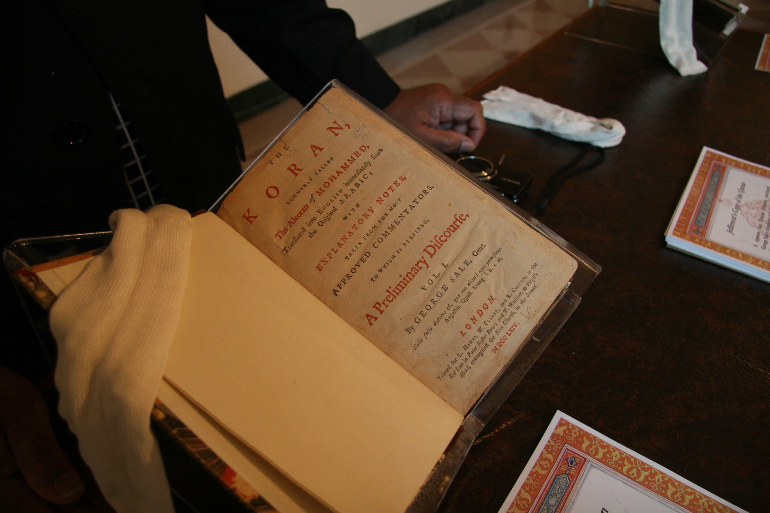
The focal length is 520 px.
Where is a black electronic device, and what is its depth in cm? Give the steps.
Location: (498, 176)
Edges: (457, 158), (527, 190)
Size in the image = sqrt((527 - 457)^2 + (190 - 158)^2) = 77 px
Physical size: about 7.3 cm
Distance from the camera = focal length * physical size / size in the image = 520 * 7.3 / 77 = 49.3 cm
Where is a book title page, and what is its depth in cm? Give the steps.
Location: (399, 244)
Edges: (269, 149), (525, 337)
Size in the image = sqrt((525 - 269)^2 + (337 - 149)^2) = 318 px
Physical size: about 18.5 cm
Distance from the camera = focal length * physical size / size in the image = 520 * 18.5 / 318 = 30.3 cm
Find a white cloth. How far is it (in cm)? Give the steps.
Location: (551, 118)
Edges: (481, 101), (621, 138)
Size in the image = sqrt((621 - 481)^2 + (138 - 101)^2) = 145 px
Physical size: about 15.9 cm
Distance from the camera = focal length * physical size / size in the image = 520 * 15.9 / 145 = 57.0 cm
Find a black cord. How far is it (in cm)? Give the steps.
Location: (567, 174)
Edges: (535, 205), (598, 147)
Size in the image = sqrt((598 - 535)^2 + (205 - 147)^2) = 86 px
Physical size: about 8.7 cm
Distance from the camera = focal length * physical size / size in the image = 520 * 8.7 / 86 = 52.6 cm
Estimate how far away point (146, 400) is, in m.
0.243
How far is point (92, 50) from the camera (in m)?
0.417
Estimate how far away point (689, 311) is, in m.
0.419
